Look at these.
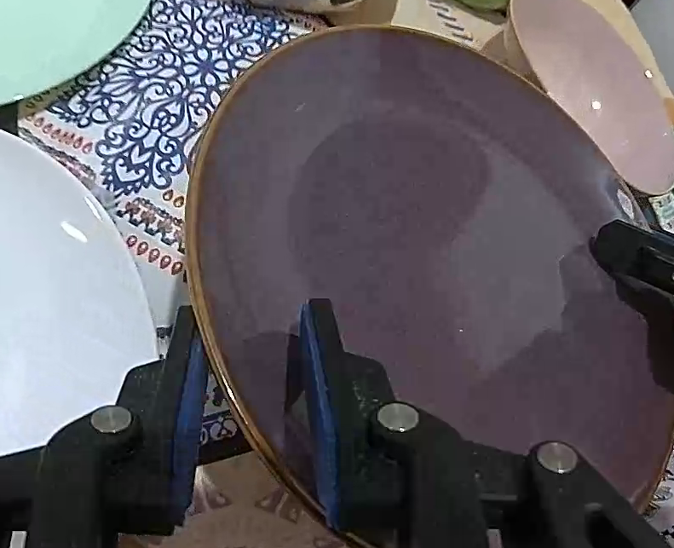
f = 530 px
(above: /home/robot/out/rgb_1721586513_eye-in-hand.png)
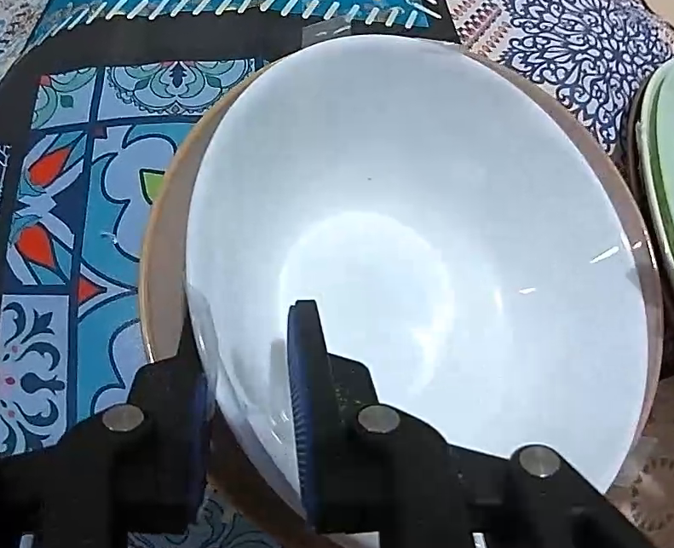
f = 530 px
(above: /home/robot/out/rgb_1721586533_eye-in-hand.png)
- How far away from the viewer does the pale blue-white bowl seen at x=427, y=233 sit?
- 0.167 metres
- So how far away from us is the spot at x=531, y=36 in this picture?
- 0.237 metres
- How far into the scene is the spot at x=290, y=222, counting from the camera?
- 0.142 metres
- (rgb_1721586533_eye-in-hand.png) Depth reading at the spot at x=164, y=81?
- 0.189 metres
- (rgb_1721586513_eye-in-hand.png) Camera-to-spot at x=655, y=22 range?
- 1.089 metres
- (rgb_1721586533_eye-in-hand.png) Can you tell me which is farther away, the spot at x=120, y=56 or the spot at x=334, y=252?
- the spot at x=120, y=56
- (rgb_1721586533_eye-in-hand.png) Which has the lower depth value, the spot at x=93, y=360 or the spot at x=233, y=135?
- the spot at x=233, y=135
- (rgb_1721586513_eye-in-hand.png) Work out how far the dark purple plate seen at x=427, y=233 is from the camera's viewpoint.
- 0.171 metres
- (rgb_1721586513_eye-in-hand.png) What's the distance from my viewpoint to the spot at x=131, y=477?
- 0.071 metres
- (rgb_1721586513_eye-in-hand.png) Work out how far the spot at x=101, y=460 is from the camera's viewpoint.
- 0.069 metres
